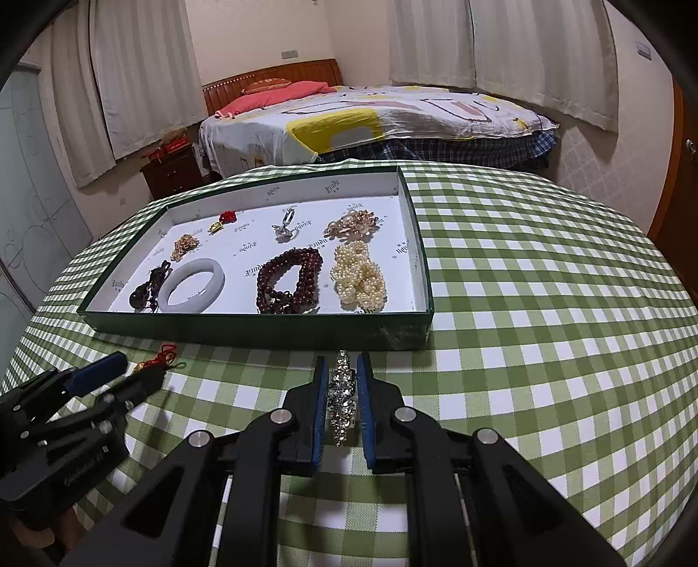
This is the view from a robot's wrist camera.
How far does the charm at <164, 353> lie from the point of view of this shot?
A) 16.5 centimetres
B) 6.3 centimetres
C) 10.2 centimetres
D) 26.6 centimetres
A)

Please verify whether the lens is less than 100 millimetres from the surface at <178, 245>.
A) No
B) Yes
A)

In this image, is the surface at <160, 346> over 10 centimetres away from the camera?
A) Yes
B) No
A)

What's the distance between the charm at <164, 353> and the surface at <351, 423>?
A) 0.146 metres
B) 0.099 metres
A)

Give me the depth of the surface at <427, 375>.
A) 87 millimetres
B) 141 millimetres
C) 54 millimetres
B)

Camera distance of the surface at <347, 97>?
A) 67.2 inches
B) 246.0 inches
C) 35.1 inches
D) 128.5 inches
C)

